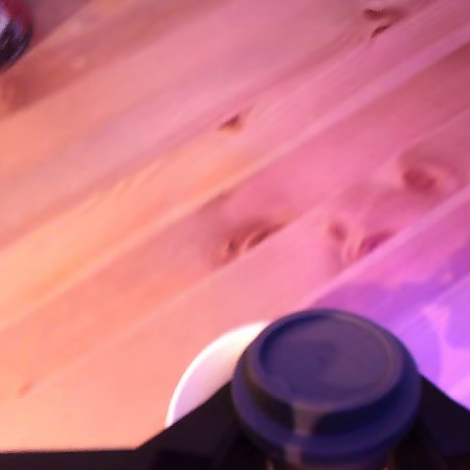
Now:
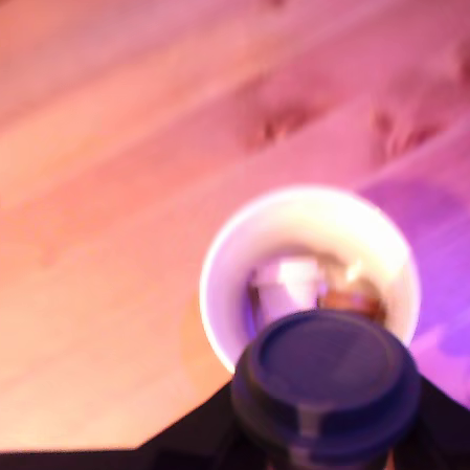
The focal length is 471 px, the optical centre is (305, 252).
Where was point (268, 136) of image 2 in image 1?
[231, 251]
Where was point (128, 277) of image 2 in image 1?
[101, 401]
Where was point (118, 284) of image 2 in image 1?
[92, 408]
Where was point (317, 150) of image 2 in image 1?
[278, 261]
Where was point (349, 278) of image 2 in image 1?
hidden
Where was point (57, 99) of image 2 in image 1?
[31, 229]
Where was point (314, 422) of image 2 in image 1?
moved
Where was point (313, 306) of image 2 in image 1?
hidden
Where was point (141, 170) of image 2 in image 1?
[113, 292]
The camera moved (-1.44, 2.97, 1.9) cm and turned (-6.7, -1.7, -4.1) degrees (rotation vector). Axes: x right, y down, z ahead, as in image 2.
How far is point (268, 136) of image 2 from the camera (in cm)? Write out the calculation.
In image 1: (231, 251)
Lens distortion: small
Without the rotation = (231, 251) rotated by (6.7, 1.7, 4.1) degrees = (247, 191)
Disparity in y = 191 - 136 = 55 px
Pixels from centre = 191 - 252 = -61 px
Depth = (focal length · move down - pixels from centre · move ahead) / disparity = (471 · 2.97 - (-61) · 1.9) / 55 = (1398.87 - (-115.9)) / 55 = 1514.77 / 55 = 27.5 cm
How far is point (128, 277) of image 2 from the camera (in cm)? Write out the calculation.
In image 1: (101, 401)
Lens distortion: small
Without the rotation = (101, 401) rotated by (6.7, 1.7, 4.1) degrees = (115, 327)
Disparity in y = 327 - 277 = 50 px
Pixels from centre = 327 - 252 = 75 px
Depth = (focal length · move down - pixels from centre · move ahead) / disparity = (471 · 2.97 - 75 · 1.9) / 50 = (1398.87 - 142.5) / 50 = 1256.37 / 50 = 25.1 cm
